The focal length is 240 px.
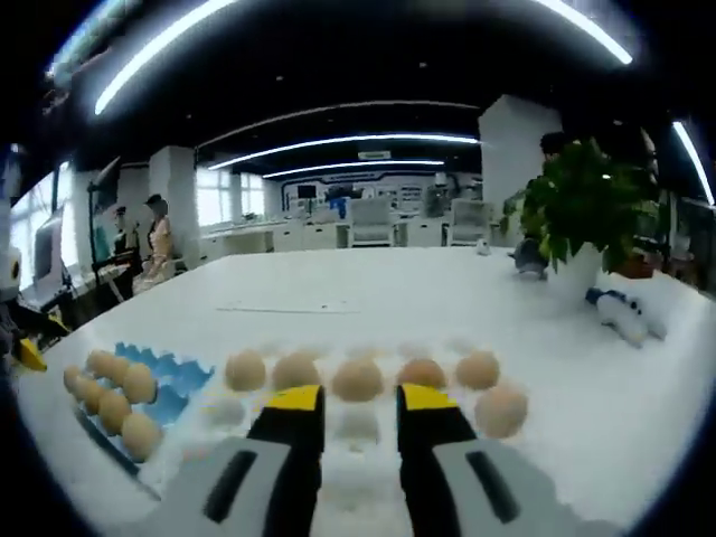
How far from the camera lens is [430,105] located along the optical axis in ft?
10.140

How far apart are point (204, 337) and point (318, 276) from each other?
0.344 metres

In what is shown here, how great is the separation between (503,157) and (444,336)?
11.141 feet

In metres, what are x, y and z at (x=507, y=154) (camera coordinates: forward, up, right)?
(2.435, 1.672, 1.999)

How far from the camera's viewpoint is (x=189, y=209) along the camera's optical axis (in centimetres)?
341.8

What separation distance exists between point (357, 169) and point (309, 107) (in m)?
2.321

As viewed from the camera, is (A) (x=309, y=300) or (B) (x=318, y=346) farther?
(A) (x=309, y=300)

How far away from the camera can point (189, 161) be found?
3.160 meters

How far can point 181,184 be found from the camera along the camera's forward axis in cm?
308.6

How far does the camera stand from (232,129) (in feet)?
10.242

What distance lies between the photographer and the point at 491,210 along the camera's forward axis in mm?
2274

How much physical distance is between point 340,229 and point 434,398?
8.498ft

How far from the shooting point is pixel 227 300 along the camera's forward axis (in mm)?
464

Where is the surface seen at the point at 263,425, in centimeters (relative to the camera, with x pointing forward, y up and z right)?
(6.3, -5.0, -3.3)

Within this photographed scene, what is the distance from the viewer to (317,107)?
3123mm

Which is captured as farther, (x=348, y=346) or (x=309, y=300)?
(x=309, y=300)

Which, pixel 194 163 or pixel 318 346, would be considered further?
pixel 194 163
